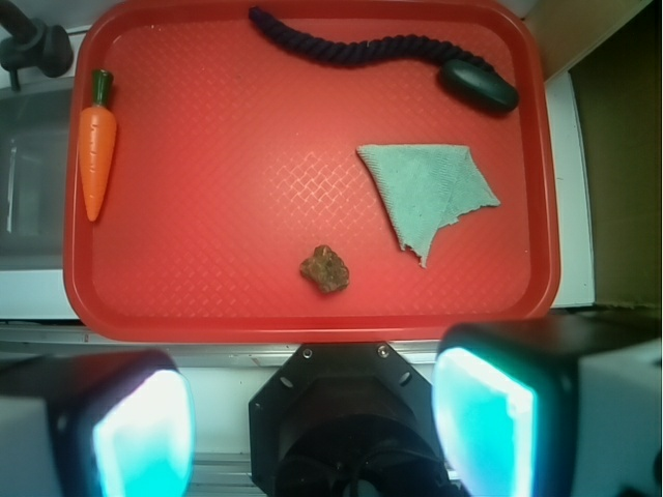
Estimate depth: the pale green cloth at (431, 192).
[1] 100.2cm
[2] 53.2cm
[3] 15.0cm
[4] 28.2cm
[4]
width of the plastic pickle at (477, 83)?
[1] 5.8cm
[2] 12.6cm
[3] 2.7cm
[3]
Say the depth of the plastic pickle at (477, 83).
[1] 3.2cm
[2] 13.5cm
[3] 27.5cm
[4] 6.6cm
[3]
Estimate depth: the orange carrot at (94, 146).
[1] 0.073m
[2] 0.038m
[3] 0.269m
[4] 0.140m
[3]
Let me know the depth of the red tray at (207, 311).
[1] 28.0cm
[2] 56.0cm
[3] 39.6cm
[1]
